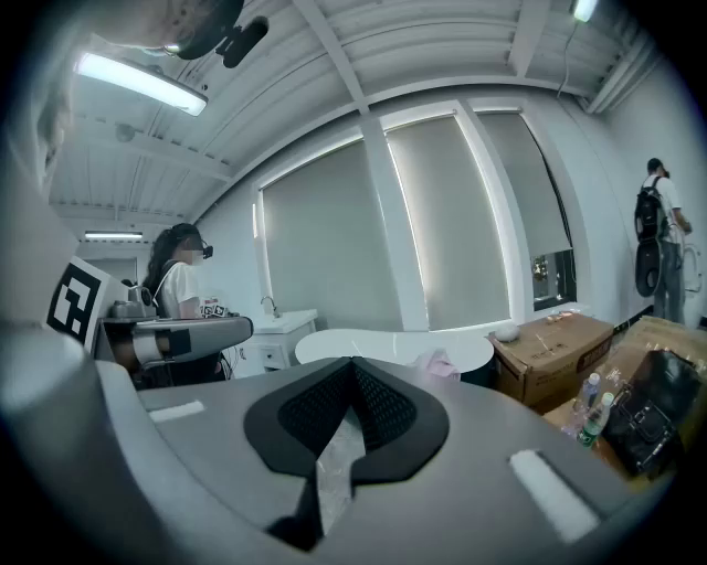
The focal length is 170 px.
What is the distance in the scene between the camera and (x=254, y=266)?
6.315 ft

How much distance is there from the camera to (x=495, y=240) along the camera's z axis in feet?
3.76

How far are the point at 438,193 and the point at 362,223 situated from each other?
2.422ft

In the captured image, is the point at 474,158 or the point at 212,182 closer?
the point at 474,158

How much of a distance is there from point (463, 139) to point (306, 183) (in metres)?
1.71

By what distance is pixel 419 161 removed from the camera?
131.4 centimetres

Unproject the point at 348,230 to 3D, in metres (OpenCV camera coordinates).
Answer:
(-0.050, -0.468, 1.603)

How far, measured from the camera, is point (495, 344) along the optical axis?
0.76 m

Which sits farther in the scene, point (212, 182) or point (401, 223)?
point (212, 182)

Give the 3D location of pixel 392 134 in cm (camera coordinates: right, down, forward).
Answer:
(39.8, -146.6, 136.8)

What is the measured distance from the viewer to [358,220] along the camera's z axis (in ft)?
5.13

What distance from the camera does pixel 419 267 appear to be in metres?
1.26

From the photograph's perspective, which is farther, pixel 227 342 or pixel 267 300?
pixel 267 300

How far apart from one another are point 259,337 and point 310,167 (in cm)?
187.6

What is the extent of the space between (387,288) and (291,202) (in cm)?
148.9

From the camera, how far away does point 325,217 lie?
5.521ft

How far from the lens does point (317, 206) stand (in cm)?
170.7
